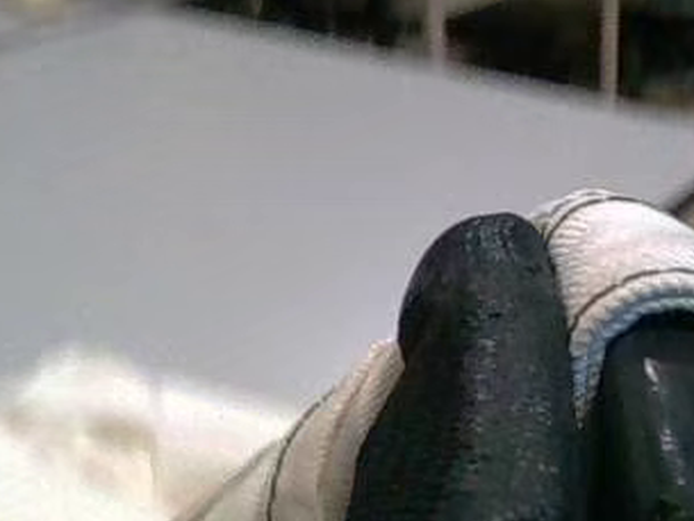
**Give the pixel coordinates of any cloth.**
(663, 274)

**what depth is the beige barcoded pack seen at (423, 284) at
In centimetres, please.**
There isn't a beige barcoded pack in this view.

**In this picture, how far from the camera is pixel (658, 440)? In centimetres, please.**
Maybe 6.1 cm.

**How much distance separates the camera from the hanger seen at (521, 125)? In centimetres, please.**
No hanger in view, so I can't say.

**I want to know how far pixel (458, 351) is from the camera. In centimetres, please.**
Its depth is about 6.8 cm.

